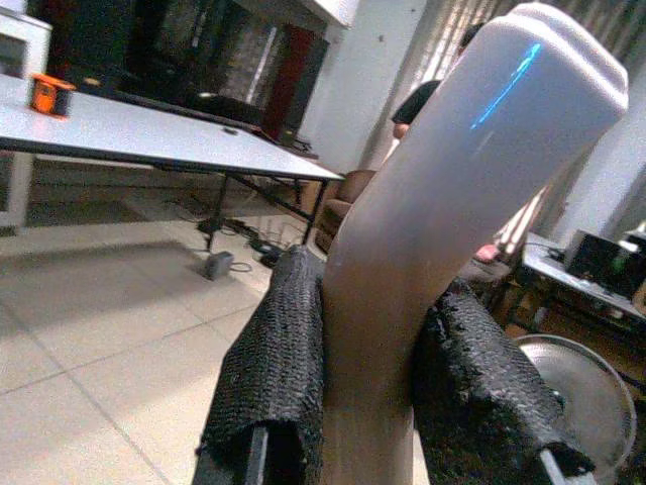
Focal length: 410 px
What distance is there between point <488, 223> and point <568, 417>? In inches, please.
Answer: 55.1 in
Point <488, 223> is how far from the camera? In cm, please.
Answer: 6.7 cm
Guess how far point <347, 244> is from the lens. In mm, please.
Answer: 73 mm
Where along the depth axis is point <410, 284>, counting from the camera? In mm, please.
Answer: 68 mm
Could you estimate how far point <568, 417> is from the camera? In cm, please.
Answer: 117.4 cm
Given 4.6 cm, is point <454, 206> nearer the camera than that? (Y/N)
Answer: N
